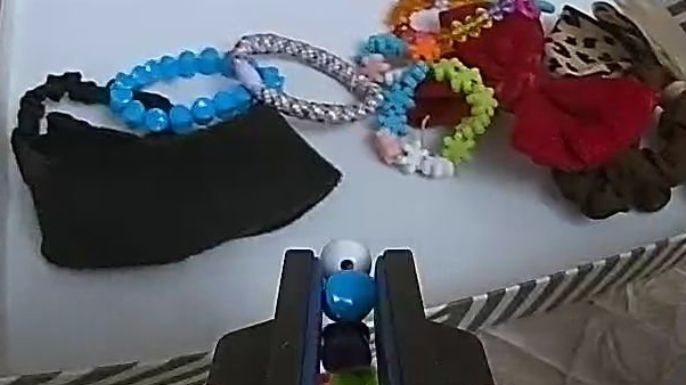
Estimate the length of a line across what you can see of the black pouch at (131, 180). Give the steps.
True size ≈ 10.2 cm
Opposite edges: (17, 161), (310, 210)
Size in pixels = sqrt((310 - 17)^2 + (210 - 161)^2) = 297 px
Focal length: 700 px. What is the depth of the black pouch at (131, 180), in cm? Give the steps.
Distance from the camera = focal length * true size / size in pixels = 700 * 10.2 / 297 = 24.0 cm
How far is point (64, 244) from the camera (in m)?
0.221
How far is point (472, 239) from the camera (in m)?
0.261
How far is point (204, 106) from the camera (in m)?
0.265
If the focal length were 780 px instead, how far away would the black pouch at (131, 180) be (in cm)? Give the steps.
Distance from the camera = focal length * true size / size in pixels = 780 * 10.2 / 297 = 26.8 cm
